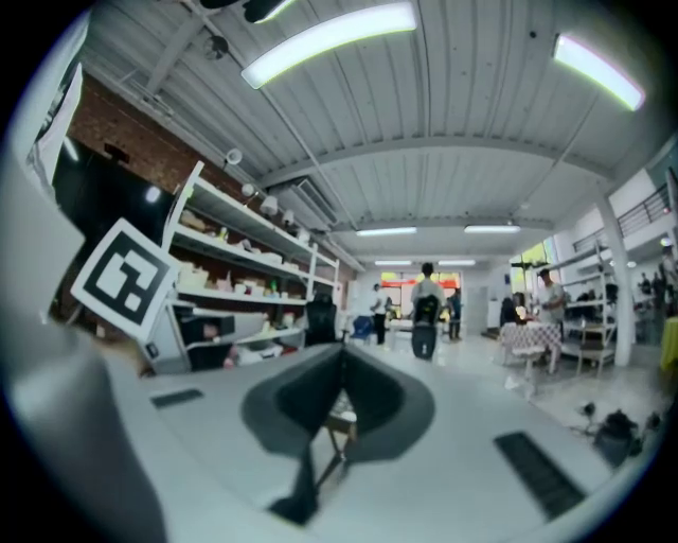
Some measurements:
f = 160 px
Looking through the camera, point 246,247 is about 161.0 cm away.
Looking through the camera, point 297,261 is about 324.3 cm away.
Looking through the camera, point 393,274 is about 581.7 cm away.
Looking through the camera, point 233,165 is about 179.8 cm away.
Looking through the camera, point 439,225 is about 301.0 cm away.
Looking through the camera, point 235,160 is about 122.5 cm away.
